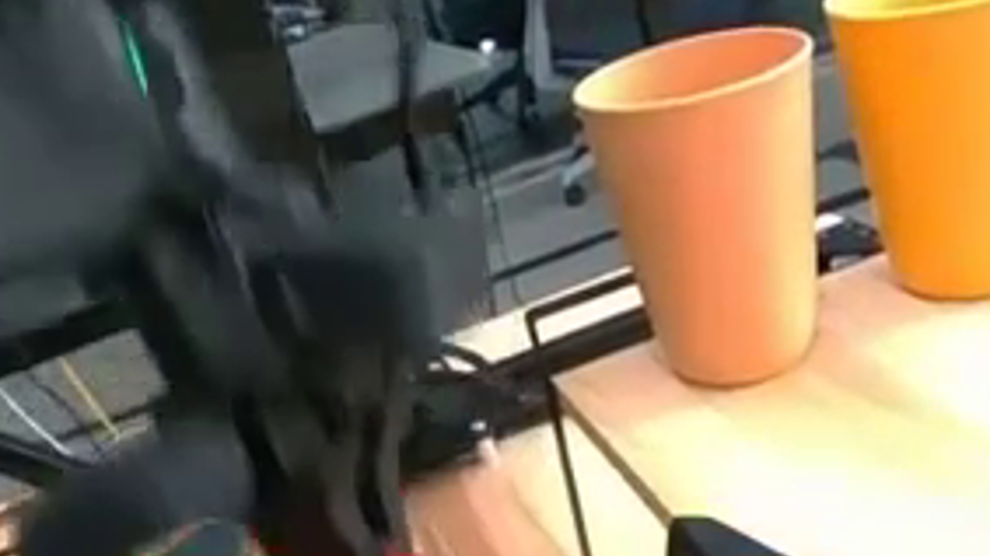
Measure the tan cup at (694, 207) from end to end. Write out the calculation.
Physical size ≈ 13.6 cm
Endpoints: (694, 36), (694, 379)
Apparent size = 379 − 36 = 343 px
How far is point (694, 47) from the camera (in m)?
0.45
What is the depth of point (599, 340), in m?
0.53
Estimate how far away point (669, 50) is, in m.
0.45
